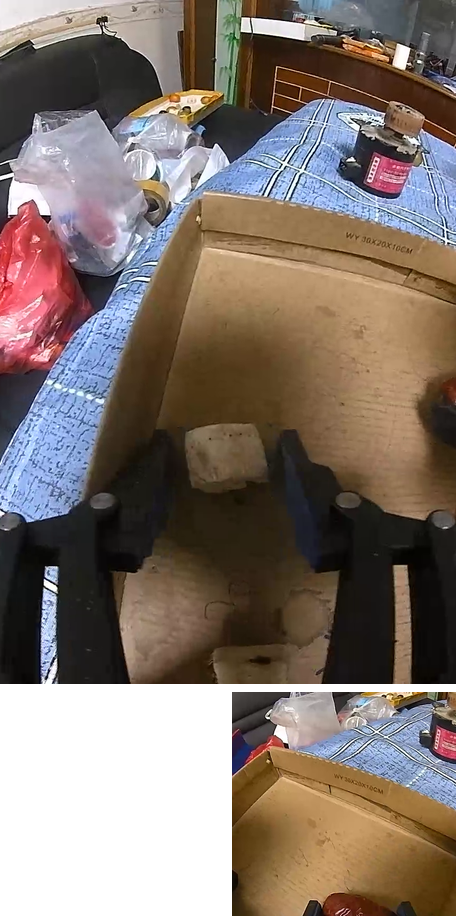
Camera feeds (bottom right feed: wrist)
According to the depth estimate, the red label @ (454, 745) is 209 mm from the camera.
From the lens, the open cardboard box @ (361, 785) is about 157 mm away.
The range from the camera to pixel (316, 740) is 603 mm.
